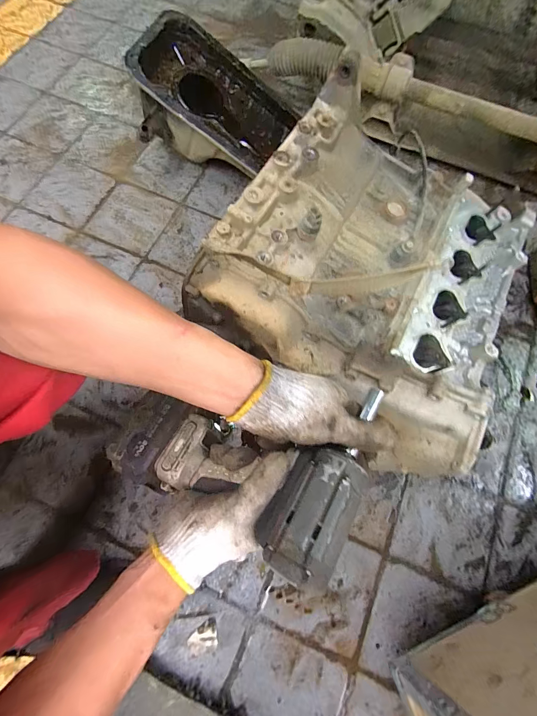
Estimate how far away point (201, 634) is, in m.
0.486
